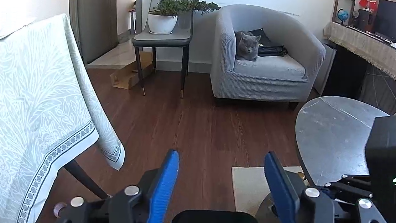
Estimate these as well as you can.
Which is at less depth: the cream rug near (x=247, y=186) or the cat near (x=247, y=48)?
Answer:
the cream rug
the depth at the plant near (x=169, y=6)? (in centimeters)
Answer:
110.3 centimeters
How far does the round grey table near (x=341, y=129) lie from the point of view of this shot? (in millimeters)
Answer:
369 millimeters
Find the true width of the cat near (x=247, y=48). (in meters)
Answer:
0.129 meters
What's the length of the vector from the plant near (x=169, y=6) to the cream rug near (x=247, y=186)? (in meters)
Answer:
1.137 meters
